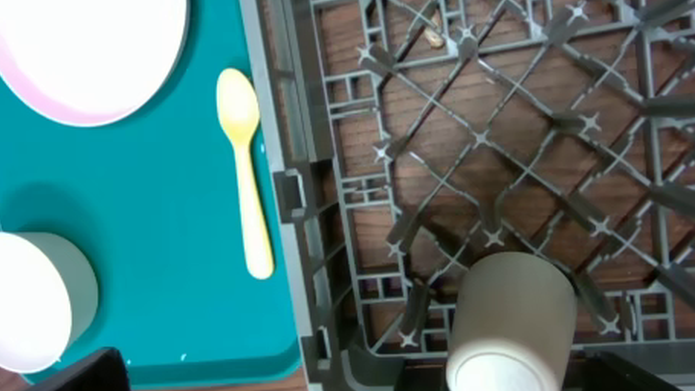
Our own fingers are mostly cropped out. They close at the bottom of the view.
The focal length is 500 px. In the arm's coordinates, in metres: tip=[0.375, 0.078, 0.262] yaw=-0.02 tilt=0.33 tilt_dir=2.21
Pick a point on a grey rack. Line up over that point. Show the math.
Grey rack: at (688, 113)
Spot straight below the gripper: (432, 185)
Gap right in the image ~ 0.139 m
Gap up in the image ~ 0.051 m
Image right, in the arm's axes = (cos(yaw), sin(yaw)) = (cos(-0.02), sin(-0.02)) = (1.000, -0.020)
Image up, in the arm's axes = (-sin(yaw), cos(yaw)) = (0.020, 1.000)
Move = gap right * image right + gap up * image up = 0.139 * (1.000, -0.020) + 0.051 * (0.020, 1.000) = (0.140, 0.048) m
New position = tip + move = (0.375, 0.078) + (0.140, 0.048) = (0.515, 0.126) m
Length of the move = sqrt(0.140**2 + 0.048**2) = 0.148 m
Lined up already (within 0.02 m)? 0.148 >= 0.02, so no
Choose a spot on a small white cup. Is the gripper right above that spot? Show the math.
Small white cup: at (23, 281)
Spot straight below the gripper: (432, 185)
Gap right in the image ~ -0.321 m
Gap up in the image ~ -0.085 m
Image right, in the arm's axes = (cos(yaw), sin(yaw)) = (cos(-0.02), sin(-0.02)) = (1.000, -0.020)
Image up, in the arm's axes = (-sin(yaw), cos(yaw)) = (0.020, 1.000)
Move = gap right * image right + gap up * image up = -0.321 * (1.000, -0.020) + (-0.085) * (0.020, 1.000) = (-0.323, -0.079) m
New position = tip + move = (0.375, 0.078) + (-0.323, -0.079) = (0.052, -0.001) m
Length of the move = sqrt((-0.323)**2 + (-0.079)**2) = 0.333 m
Lined up (within 0.02 m)? 0.333 >= 0.02, so no
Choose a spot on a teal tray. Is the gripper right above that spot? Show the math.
Teal tray: at (121, 187)
Spot straight below the gripper: (432, 185)
Gap right in the image ~ -0.256 m
Gap up in the image ~ -0.012 m
Image right, in the arm's axes = (cos(yaw), sin(yaw)) = (cos(-0.02), sin(-0.02)) = (1.000, -0.020)
Image up, in the arm's axes = (-sin(yaw), cos(yaw)) = (0.020, 1.000)
Move = gap right * image right + gap up * image up = -0.256 * (1.000, -0.020) + (-0.012) * (0.020, 1.000) = (-0.256, -0.007) m
New position = tip + move = (0.375, 0.078) + (-0.256, -0.007) = (0.119, 0.071) m
Length of the move = sqrt((-0.256)**2 + (-0.007)**2) = 0.256 m
Lined up (within 0.02 m)? 0.256 >= 0.02, so no
